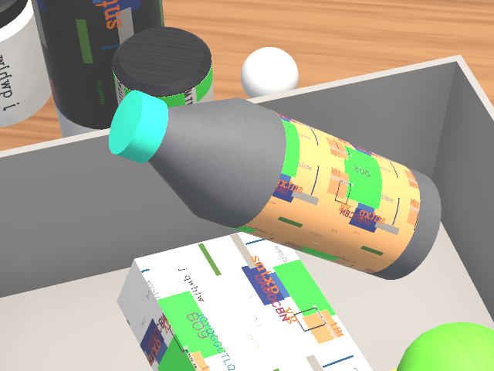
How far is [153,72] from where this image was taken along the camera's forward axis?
1.668ft

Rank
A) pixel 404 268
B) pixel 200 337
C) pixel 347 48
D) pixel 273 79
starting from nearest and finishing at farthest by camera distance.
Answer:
pixel 200 337, pixel 404 268, pixel 273 79, pixel 347 48

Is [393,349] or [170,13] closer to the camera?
[393,349]

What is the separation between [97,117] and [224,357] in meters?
0.22

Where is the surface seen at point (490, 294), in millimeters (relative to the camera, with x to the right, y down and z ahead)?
(139, 62, 558)

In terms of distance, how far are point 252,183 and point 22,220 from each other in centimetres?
15.8

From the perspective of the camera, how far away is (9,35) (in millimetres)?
612

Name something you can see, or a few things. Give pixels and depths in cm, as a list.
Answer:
- ball [268,73]: 65.0 cm

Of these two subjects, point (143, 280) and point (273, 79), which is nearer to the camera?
point (143, 280)

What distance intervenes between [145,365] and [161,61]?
0.17m

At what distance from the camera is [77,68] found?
574 millimetres

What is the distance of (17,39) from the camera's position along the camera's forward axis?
0.62m

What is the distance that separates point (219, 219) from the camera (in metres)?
0.45

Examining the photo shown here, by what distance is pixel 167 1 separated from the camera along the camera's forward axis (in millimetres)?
753

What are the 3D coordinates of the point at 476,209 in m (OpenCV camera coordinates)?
(0.129, 0.013, 0.550)

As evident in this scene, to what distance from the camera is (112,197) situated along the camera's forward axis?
1.761 ft

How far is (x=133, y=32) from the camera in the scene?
22.09 inches

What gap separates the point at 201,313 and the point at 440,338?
108mm
